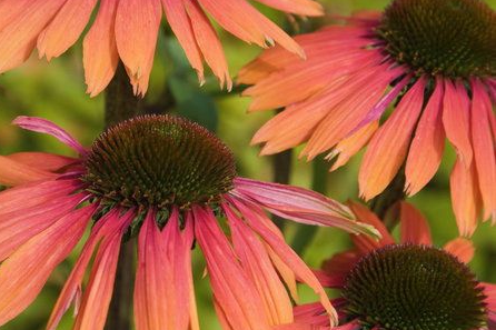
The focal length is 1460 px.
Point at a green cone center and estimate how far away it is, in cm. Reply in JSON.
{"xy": [159, 165], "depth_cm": 34.6}
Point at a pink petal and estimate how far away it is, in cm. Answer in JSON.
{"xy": [162, 291], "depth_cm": 31.8}
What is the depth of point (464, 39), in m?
0.406
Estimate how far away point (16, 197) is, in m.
0.350
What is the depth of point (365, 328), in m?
0.374
